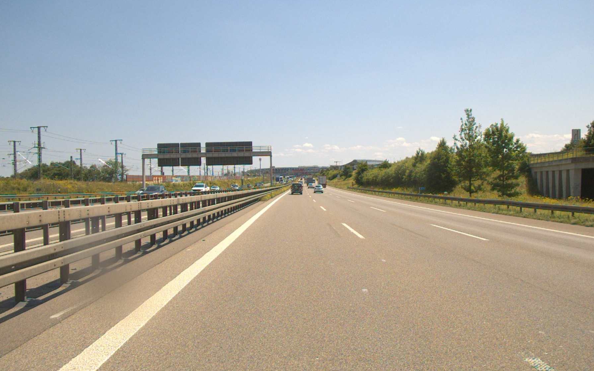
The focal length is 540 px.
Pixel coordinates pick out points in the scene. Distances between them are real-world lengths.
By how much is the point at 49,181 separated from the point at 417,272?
235 feet

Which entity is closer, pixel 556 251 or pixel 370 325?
pixel 370 325

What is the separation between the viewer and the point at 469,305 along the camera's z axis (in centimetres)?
707

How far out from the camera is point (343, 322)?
6.07m

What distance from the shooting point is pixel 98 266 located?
962cm

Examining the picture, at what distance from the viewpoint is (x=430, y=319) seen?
20.3ft

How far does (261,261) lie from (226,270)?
1446mm

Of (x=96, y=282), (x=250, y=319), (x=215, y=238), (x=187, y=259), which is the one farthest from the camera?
(x=215, y=238)

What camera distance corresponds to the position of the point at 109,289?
26.1 ft

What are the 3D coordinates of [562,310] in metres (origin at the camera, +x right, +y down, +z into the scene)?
(3.32, 1.50, 6.68)

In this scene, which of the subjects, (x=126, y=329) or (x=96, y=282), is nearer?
(x=126, y=329)

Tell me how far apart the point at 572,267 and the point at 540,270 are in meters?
0.96

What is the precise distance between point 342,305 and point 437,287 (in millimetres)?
1932

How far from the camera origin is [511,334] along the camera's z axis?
562 cm

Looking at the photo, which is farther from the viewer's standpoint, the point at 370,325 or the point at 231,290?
the point at 231,290

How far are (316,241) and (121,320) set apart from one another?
9.40m

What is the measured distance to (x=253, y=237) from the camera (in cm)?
1602

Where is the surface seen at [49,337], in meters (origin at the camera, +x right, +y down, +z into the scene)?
(-2.48, 1.45, 5.41)

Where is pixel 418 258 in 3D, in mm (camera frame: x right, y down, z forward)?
(2633, 1500, 11573)

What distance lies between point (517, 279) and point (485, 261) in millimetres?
2211

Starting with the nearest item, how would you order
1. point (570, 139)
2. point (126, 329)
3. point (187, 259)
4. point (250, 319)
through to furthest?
point (126, 329), point (250, 319), point (187, 259), point (570, 139)

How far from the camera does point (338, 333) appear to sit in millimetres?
5689

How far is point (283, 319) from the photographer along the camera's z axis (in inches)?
246
